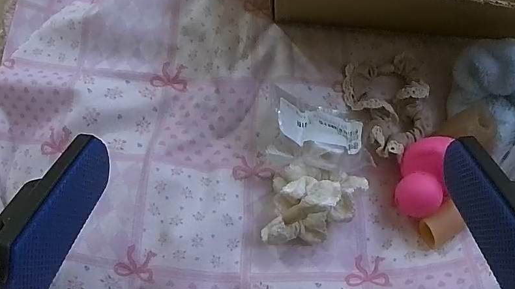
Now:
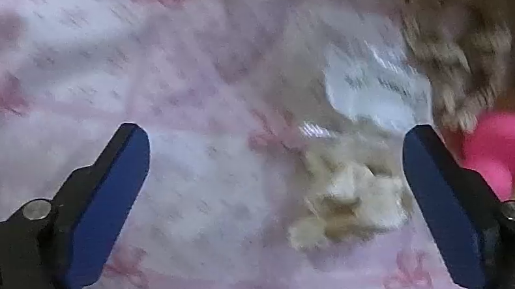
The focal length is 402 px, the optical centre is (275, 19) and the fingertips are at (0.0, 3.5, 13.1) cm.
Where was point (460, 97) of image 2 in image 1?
[389, 134]
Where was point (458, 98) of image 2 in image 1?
[387, 134]
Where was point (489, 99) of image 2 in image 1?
[416, 134]
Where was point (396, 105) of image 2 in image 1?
[332, 135]
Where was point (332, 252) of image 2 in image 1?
[298, 253]
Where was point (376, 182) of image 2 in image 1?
[319, 184]
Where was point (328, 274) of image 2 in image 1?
[296, 269]
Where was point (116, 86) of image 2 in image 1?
[140, 139]
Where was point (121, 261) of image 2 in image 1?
[135, 261]
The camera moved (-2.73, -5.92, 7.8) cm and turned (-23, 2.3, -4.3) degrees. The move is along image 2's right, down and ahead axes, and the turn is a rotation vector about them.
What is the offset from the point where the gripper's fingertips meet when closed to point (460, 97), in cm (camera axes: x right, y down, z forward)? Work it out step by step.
Same point in image 1: (389, 134)
Lens distortion: noticeable, but triangulation still works here
Without the rotation = (389, 134) rotated by (23, -2.3, 4.3) degrees = (365, -24)
Parallax in y = -24 - 97 = -121 px
Pixels from centre = -24 - 19 = -43 px
Depth = (focal length * move down - pixels from centre * move ahead) / parallax = (402 * (-5.92) - (-43) * 7.8) / (-121) = (-2379.84 - (-335.4)) / (-121) = -2044.44 / (-121) = 16.9 cm
Right of the camera: about 8.5 cm
Down from the camera: about 3.6 cm
From the fingertips = (right, down, depth) - fingertips = (8.5, 3.6, 16.9) - (0.0, 3.5, 13.1) = (8.5, 0.1, 3.8) cm
Between the fingers? no
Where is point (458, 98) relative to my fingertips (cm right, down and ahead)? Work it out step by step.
Same point in image 1: (387, 134)
Lens distortion: noticeable, but triangulation still works here
Without the rotation = (387, 134) rotated by (23, -2.3, 4.3) degrees = (364, -24)
Parallax in y = -24 - 98 = -122 px
Pixels from centre = -24 - 19 = -43 px
Depth = (focal length * move down - pixels from centre * move ahead) / parallax = (402 * (-5.92) - (-43) * 7.8) / (-122) = (-2379.84 - (-335.4)) / (-122) = -2044.44 / (-122) = 16.8 cm
Right of the camera: about 8.3 cm
Down from the camera: about 3.6 cm
From the fingertips = (right, down, depth) - fingertips = (8.3, 3.6, 16.8) - (0.0, 3.5, 13.1) = (8.3, 0.1, 3.7) cm
Between the fingers? no
